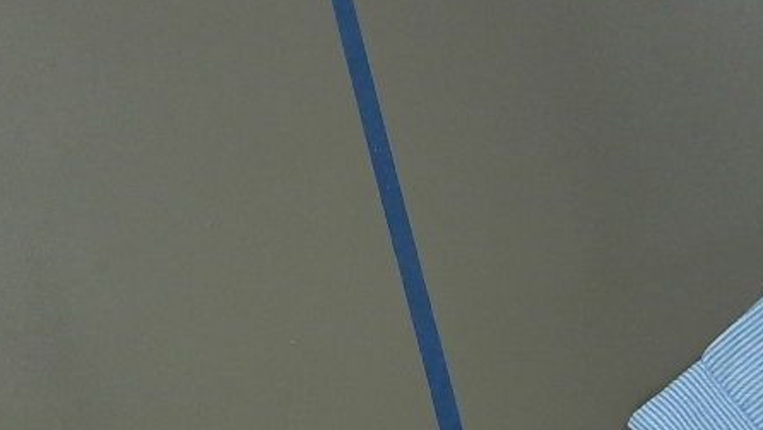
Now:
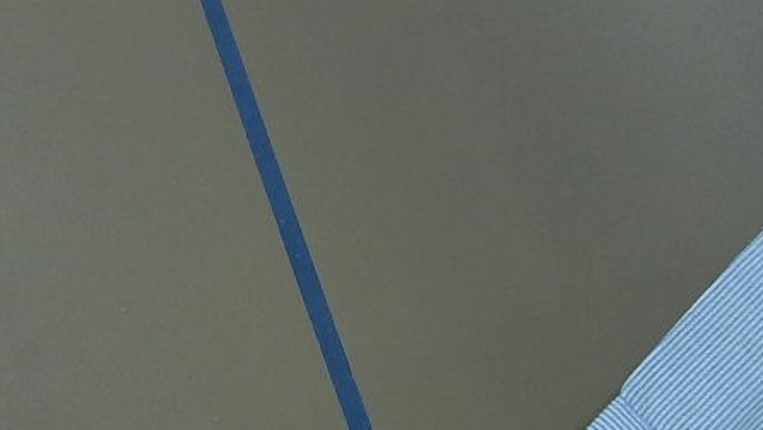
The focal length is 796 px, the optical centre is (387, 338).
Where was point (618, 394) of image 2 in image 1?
[700, 358]
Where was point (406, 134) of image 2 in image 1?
[509, 74]
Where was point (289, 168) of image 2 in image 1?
[387, 98]
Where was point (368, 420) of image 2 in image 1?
[444, 358]
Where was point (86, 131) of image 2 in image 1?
[184, 39]
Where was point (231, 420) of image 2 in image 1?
[307, 344]
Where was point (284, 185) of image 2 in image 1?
[380, 115]
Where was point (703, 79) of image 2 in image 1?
out of view
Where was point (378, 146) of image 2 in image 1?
[480, 83]
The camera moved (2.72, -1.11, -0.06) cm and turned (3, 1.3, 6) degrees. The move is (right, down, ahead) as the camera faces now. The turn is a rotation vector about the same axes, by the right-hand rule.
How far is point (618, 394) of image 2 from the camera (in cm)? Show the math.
Match in image 1: (700, 358)
Lens distortion: small
Without the rotation = (700, 358) rotated by (-3, -1.3, -6) degrees = (682, 368)
Shift in x = 682 − 618 = 64 px
Pixels from centre = 682 − 387 = 295 px
Depth = (focal length × move right − pixels from centre × move ahead) ÷ shift = (796 × 2.72 − 295 × (-0.06)) ÷ 64 = (2165.12 − (-17.7)) ÷ 64 = 2182.82 ÷ 64 = 34.1 cm
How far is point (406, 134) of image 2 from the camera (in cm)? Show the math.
Match in image 1: (509, 74)
Lens distortion: small
Without the rotation = (509, 74) rotated by (-3, -1.3, -6) degrees = (463, 110)
Shift in x = 463 − 406 = 57 px
Pixels from centre = 463 − 387 = 76 px
Depth = (focal length × move right − pixels from centre × move ahead) ÷ shift = (796 × 2.72 − 76 × (-0.06)) ÷ 57 = (2165.12 − (-4.56)) ÷ 57 = 2169.68 ÷ 57 = 38.1 cm
